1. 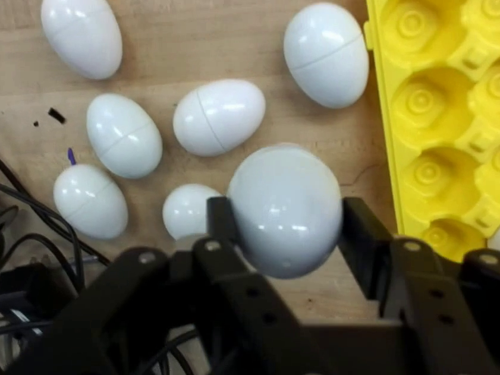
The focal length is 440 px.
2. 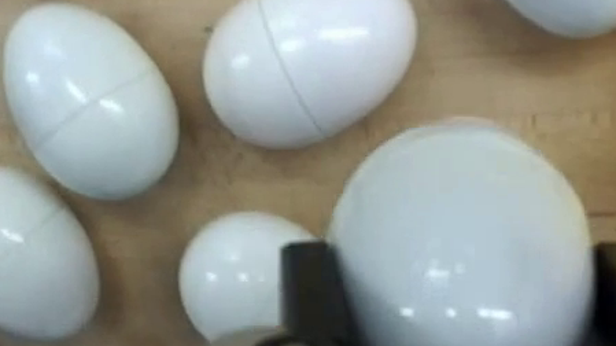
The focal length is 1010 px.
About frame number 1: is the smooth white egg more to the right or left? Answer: left
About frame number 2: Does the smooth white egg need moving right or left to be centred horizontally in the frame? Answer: right
